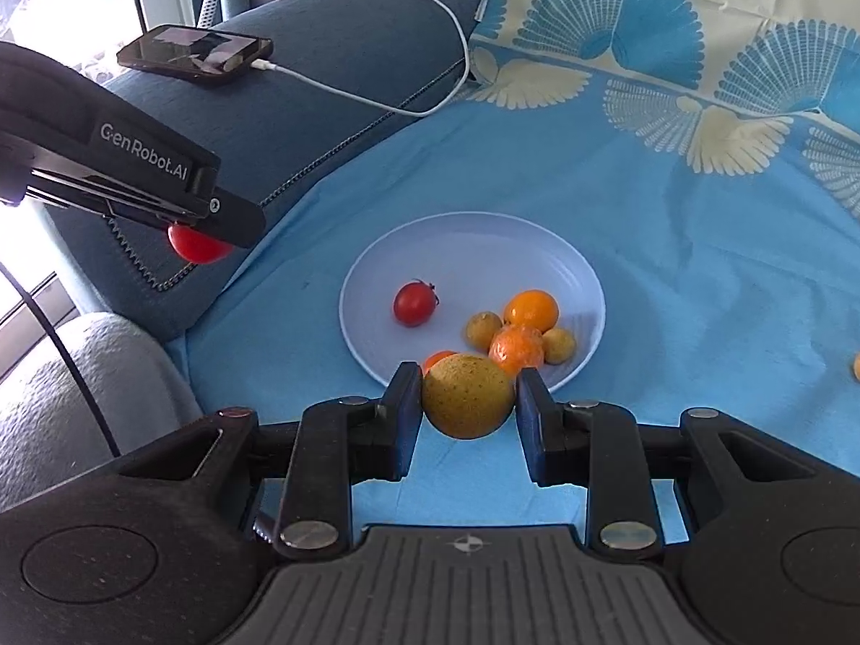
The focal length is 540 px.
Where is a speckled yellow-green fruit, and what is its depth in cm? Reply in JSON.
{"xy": [469, 398], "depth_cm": 12.2}
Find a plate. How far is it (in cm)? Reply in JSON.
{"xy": [477, 258], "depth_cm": 44.5}
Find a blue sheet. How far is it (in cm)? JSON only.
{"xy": [746, 290], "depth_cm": 42.1}
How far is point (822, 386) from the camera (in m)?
0.342
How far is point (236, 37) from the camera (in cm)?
43.9
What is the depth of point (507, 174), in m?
0.548
